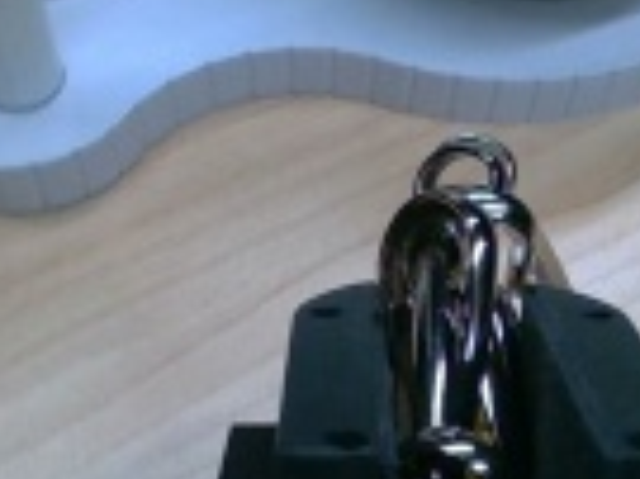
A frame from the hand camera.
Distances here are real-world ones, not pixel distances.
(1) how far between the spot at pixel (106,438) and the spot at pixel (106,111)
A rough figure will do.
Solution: 8 cm.
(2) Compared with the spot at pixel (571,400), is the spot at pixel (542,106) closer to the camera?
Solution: No.
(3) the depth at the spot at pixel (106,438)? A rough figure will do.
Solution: 21 cm.
